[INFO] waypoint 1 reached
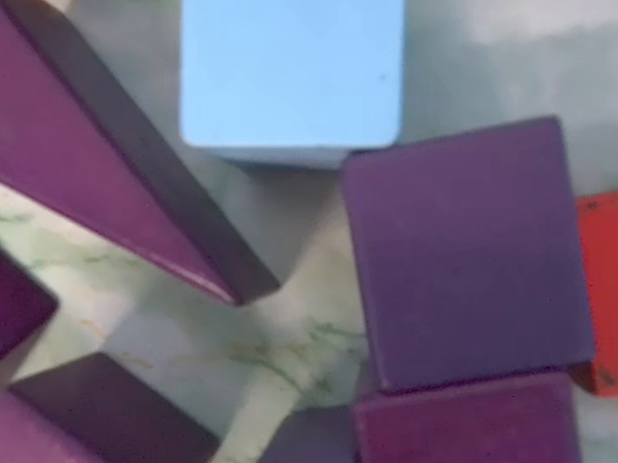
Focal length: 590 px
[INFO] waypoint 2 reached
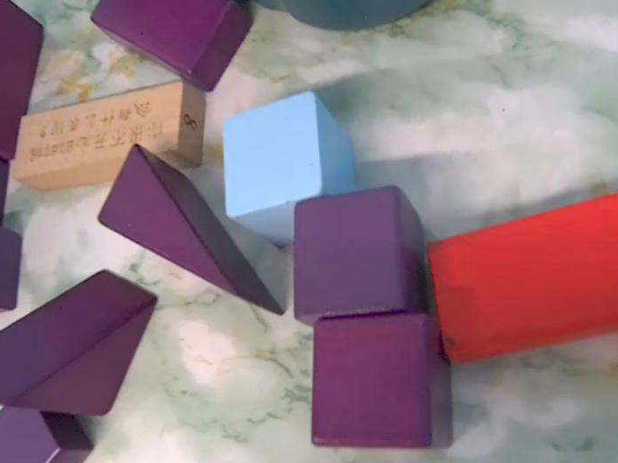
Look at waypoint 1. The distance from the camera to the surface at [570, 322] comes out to eight centimetres.
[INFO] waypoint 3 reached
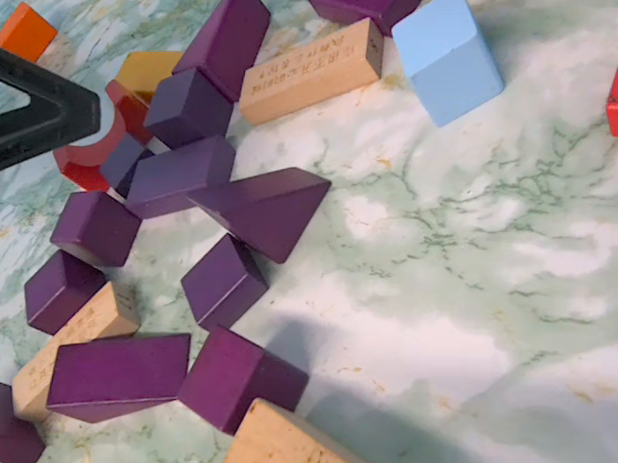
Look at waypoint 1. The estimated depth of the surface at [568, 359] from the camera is eight centimetres.
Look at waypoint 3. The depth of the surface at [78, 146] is thirty-five centimetres.
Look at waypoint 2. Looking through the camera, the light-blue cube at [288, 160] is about seventeen centimetres away.
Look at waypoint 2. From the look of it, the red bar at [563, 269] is fourteen centimetres from the camera.
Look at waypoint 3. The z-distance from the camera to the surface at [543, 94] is twenty-two centimetres.
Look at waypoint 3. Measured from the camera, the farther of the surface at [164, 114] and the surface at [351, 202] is the surface at [164, 114].
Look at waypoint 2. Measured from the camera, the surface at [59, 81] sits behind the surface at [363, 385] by eleven centimetres.
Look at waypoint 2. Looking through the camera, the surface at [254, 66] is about twenty-two centimetres away.
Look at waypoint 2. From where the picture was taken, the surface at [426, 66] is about nineteen centimetres away.
